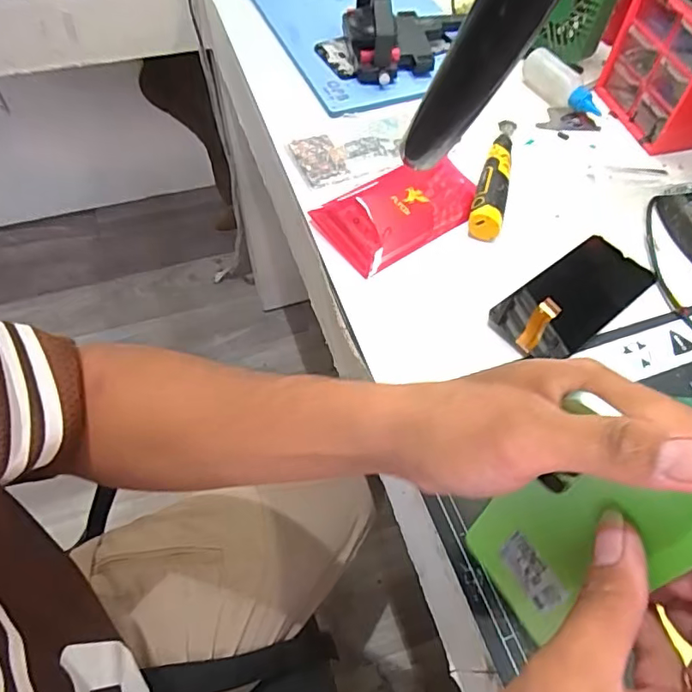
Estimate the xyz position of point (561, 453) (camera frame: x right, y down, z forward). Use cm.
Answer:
(7.7, 3.8, 18.3)

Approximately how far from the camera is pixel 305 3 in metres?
0.692

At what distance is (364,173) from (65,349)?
1.064ft

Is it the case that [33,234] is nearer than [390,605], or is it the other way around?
[390,605]

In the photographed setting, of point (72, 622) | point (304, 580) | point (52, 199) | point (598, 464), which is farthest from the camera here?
point (52, 199)

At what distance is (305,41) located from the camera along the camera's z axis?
65.4cm

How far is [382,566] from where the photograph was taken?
1069 millimetres

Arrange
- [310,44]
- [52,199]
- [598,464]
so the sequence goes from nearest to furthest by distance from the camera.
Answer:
[598,464], [310,44], [52,199]

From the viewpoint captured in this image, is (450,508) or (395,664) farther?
(395,664)

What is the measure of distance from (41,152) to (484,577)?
1456 mm

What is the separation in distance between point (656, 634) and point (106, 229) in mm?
1582

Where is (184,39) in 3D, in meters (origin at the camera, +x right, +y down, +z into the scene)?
(-0.232, -0.444, 0.814)

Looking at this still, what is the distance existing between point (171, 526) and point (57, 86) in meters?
1.114

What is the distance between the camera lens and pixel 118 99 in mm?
1283

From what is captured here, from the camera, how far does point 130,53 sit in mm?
807

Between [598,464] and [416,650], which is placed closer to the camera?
[598,464]

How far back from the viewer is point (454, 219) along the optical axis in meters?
0.503

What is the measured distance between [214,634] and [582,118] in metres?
0.649

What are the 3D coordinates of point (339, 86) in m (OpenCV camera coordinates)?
(-0.006, -0.284, 0.601)

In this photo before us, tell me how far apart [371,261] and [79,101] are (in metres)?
1.117

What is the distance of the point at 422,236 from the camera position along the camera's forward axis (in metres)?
0.491

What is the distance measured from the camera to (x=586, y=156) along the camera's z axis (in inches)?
21.82

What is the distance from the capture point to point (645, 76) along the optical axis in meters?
0.551
